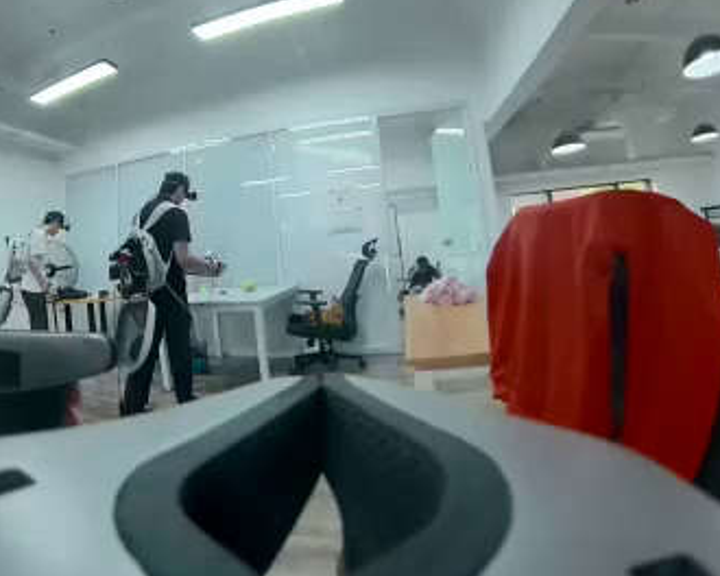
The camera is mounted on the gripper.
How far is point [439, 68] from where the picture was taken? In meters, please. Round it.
~2.94 meters
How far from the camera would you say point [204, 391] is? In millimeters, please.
~2662 millimeters
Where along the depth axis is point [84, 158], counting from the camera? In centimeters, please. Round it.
~358 centimeters
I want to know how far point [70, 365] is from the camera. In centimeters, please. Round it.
~17 centimeters
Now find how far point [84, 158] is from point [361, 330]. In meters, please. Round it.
~4.61 meters
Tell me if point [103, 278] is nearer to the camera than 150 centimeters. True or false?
False
